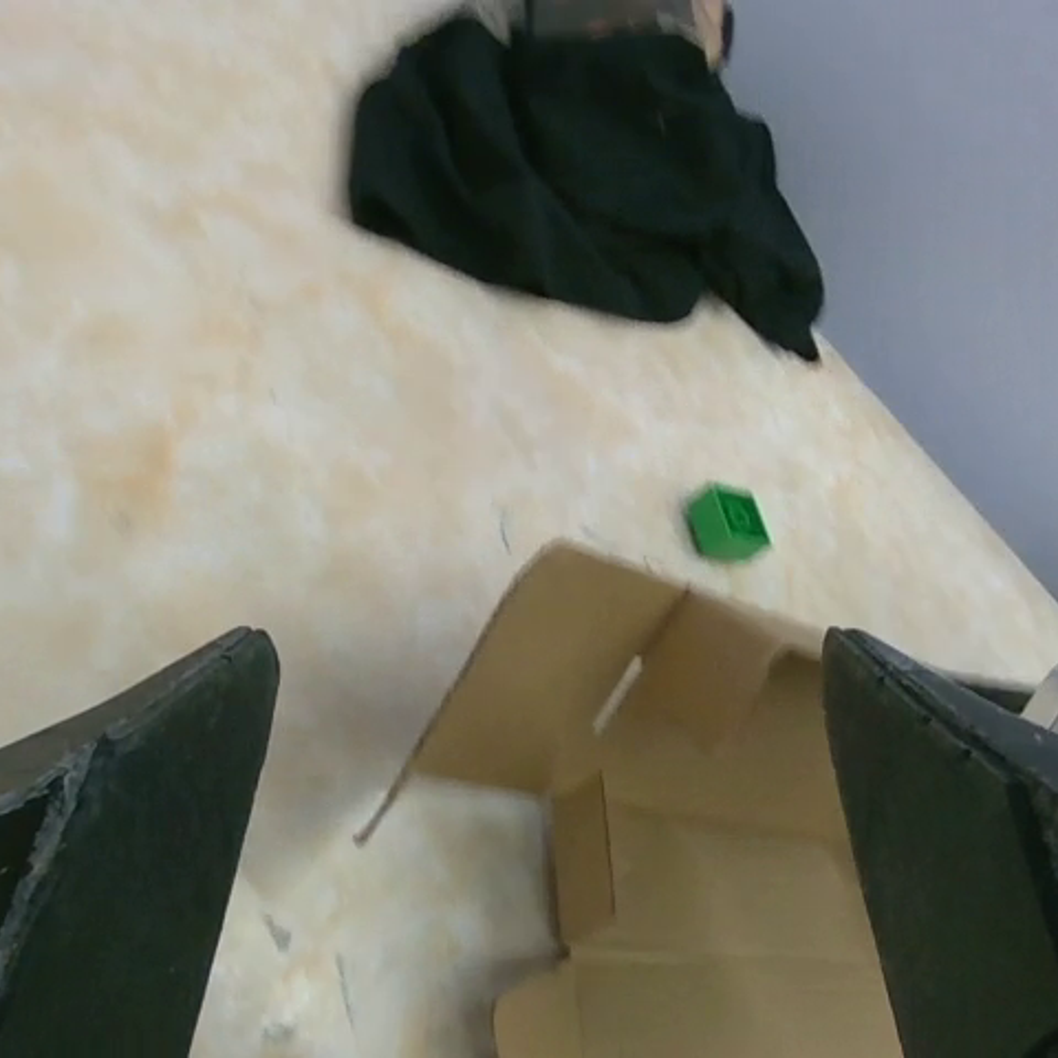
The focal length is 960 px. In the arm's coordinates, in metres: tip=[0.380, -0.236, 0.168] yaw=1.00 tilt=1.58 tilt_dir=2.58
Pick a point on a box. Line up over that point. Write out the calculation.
Box: at (629, 710)
Spot straight below the gripper: (226, 937)
Error right in the image ≈ 0.106 m
Error up in the image ≈ 0.080 m
Image right, in the arm's axes = (cos(yaw), sin(yaw)) = (cos(1.00), sin(1.00)) = (0.540, 0.841)
Image up, in the arm's axes = (-sin(yaw), cos(yaw)) = (-0.841, 0.540)
Move = error right × image right + error up × image up = 0.106 × (0.540, 0.841) + 0.080 × (-0.841, 0.540) = (-0.010, 0.132) m
New position = tip + move = (0.380, -0.236) + (-0.010, 0.132) = (0.370, -0.104) m
Length of the move = √((-0.010)² + 0.132²) = 0.132 m
Already lined up (within 0.02 m)? 0.132 ≥ 0.02, so no
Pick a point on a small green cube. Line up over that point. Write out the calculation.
Small green cube: at (719, 516)
Spot straight below the gripper: (226, 937)
Error right in the image ≈ 0.189 m
Error up in the image ≈ 0.226 m
Image right, in the arm's axes = (cos(yaw), sin(yaw)) = (cos(1.00), sin(1.00)) = (0.540, 0.841)
Image up, in the arm's axes = (-sin(yaw), cos(yaw)) = (-0.841, 0.540)
Move = error right × image right + error up × image up = 0.189 × (0.540, 0.841) + 0.226 × (-0.841, 0.540) = (-0.088, 0.281) m
New position = tip + move = (0.380, -0.236) + (-0.088, 0.281) = (0.292, 0.045) m
Length of the move = √((-0.088)² + 0.281²) = 0.294 m
Already lined up (within 0.02 m)? 0.294 ≥ 0.02, so no
